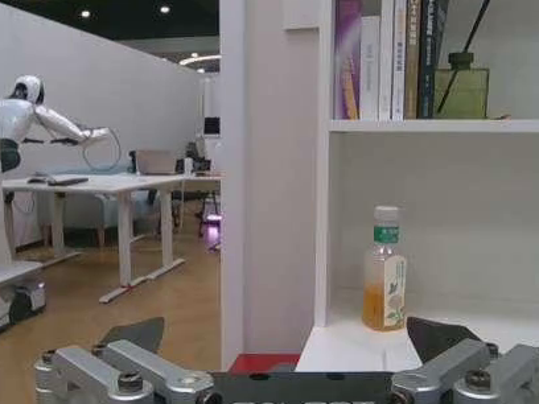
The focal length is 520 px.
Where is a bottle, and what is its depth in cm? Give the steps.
Position in the image: (385, 272)
Endpoints: (382, 330), (389, 206)
Apparent span = √((389 − 382)² + (330 − 206)²) = 124 px
Real span ≈ 20.6 cm
Depth = focal length × real span / apparent span = 520 × 20.6 / 124 = 86.4 cm
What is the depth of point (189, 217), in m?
6.610
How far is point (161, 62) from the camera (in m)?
6.751
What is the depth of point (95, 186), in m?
3.569
